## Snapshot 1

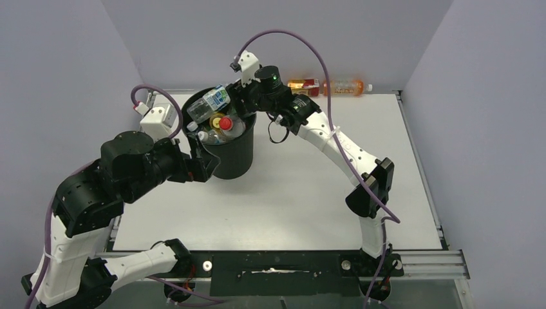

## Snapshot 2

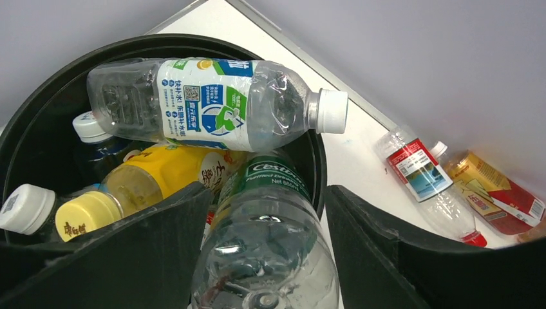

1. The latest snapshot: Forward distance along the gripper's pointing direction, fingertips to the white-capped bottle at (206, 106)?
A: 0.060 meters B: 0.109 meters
A: 0.060 meters
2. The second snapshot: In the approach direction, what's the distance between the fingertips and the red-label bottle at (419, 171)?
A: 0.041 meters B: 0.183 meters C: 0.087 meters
B: 0.183 meters
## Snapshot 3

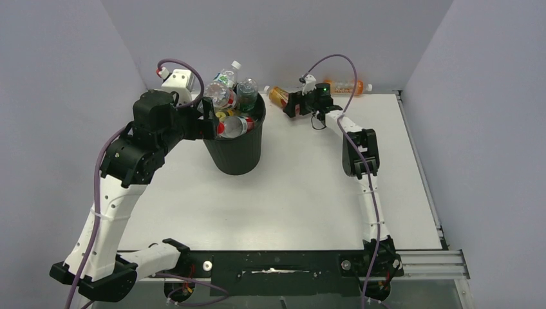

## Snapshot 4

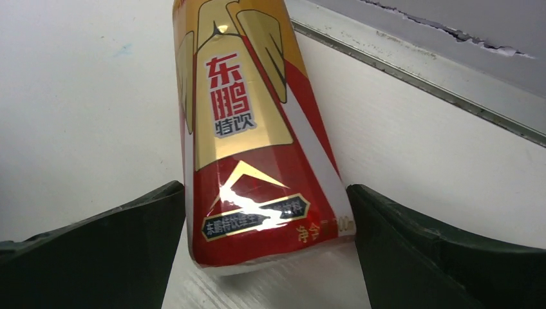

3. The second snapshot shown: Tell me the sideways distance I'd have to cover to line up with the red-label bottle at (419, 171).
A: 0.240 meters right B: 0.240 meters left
A: 0.240 meters right
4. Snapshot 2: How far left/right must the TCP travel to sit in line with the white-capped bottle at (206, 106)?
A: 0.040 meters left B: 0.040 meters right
A: 0.040 meters left
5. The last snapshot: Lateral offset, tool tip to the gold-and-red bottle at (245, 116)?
0.008 meters left
